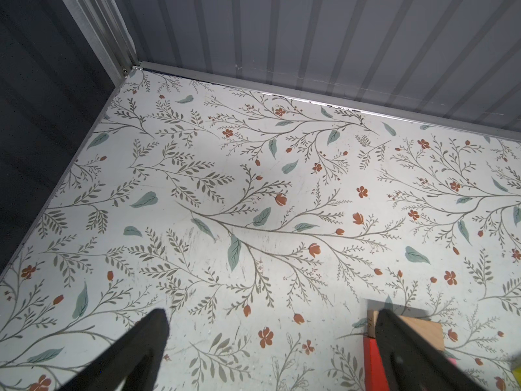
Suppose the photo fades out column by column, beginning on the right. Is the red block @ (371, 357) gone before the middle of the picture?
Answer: yes
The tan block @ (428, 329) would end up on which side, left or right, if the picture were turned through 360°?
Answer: right
